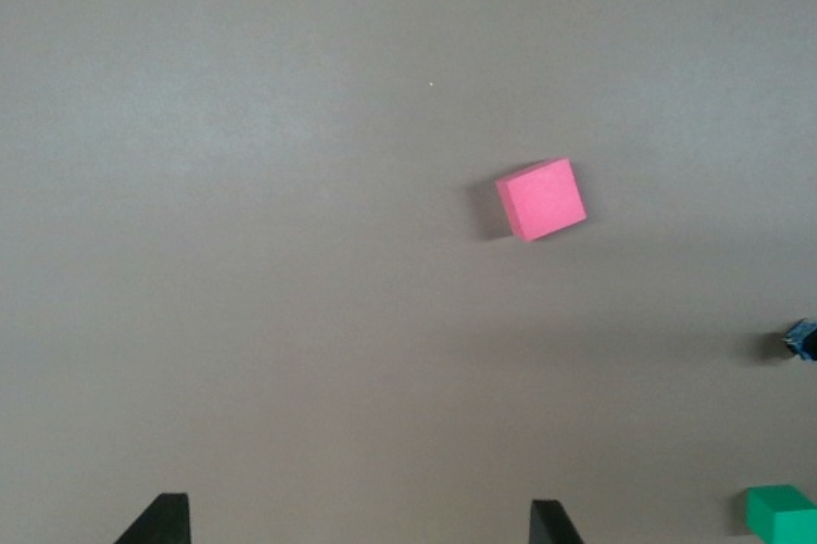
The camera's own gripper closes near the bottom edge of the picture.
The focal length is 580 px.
Prompt: Relative to the gripper, how far over to the left or right is the red cube seen at 543,197?
[A] right 14cm
[B] left 14cm
Response: A

Prompt: How far ahead along the tool axis is the red cube seen at 543,197 from the TCP?
[A] 24cm
[B] 94cm
[C] 38cm
[D] 60cm
Response: C

Prompt: To aim the TCP right at the red cube seen at 543,197, is that up or down in the image?
[A] down
[B] up
Response: B

